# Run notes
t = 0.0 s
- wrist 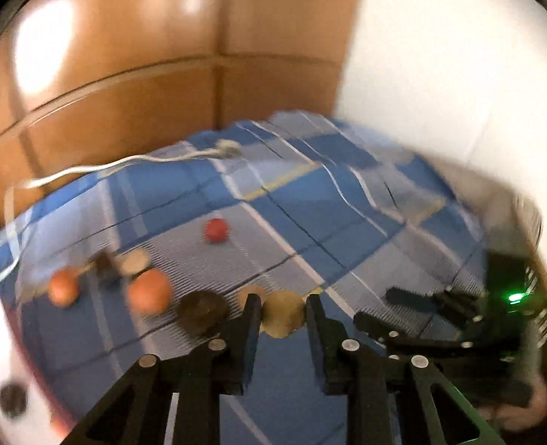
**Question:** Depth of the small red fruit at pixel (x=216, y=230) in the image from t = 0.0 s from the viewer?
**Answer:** 242 mm from the camera.

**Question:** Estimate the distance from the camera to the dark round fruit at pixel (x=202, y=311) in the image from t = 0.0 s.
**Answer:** 171 mm or so.

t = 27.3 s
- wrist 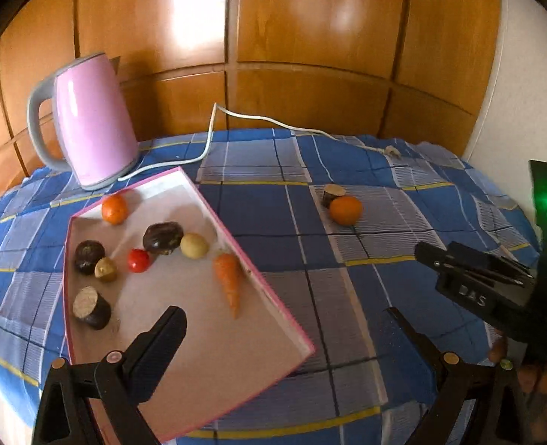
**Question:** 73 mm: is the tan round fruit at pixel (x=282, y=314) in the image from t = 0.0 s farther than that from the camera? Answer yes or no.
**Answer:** yes

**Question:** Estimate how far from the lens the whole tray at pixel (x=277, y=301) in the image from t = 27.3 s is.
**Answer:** I'd estimate 171 mm.

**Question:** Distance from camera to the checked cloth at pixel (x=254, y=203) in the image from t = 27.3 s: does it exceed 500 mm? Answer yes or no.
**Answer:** no

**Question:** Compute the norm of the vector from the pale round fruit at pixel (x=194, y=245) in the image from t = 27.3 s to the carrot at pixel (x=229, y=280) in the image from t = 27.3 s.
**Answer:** Straight line: 52 mm.

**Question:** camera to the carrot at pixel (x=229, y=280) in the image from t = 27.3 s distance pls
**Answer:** 197 mm from the camera.

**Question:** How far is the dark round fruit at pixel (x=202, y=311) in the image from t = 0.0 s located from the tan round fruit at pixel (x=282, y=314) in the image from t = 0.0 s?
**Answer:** Best guess: 92 mm.

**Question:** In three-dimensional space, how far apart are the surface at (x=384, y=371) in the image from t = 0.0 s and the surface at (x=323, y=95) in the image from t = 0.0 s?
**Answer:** Approximately 685 mm.

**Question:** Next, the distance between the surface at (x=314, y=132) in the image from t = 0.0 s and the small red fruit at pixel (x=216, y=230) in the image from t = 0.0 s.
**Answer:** Somewhere around 369 mm.

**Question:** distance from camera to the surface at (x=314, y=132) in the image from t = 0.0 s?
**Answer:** The camera is 499 mm from the surface at (x=314, y=132) in the image from t = 0.0 s.

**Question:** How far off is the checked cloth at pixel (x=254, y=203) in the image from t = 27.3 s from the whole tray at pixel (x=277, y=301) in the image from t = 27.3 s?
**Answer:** Around 165 mm.

